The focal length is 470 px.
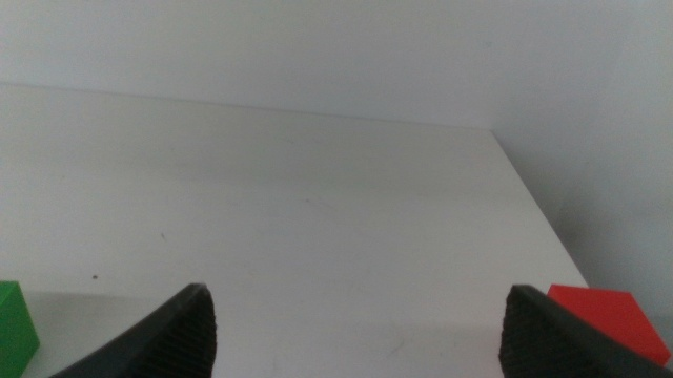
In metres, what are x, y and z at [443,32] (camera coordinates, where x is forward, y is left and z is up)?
(0.584, -0.130, 0.191)

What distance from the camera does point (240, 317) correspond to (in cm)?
32.4

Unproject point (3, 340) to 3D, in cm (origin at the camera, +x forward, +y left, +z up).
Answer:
(25.2, 17.7, -8.1)

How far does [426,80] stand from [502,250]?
10.90 inches

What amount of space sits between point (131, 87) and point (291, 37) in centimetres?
21.6

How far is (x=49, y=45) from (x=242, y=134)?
10.42 inches

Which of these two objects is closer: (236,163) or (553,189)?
(236,163)

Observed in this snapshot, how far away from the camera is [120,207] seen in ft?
1.343

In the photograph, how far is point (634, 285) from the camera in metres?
0.542

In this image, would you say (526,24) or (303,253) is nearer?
(303,253)

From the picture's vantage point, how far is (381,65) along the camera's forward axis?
60.5 centimetres

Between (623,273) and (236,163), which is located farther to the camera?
(623,273)

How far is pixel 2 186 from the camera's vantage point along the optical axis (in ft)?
1.346

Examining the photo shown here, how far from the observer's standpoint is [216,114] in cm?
59.7

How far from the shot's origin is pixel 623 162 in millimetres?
582

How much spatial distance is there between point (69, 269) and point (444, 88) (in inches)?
18.62

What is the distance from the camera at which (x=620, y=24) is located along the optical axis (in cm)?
58.3

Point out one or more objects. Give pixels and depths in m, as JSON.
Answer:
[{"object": "red cube", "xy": [610, 321], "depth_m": 0.277}]
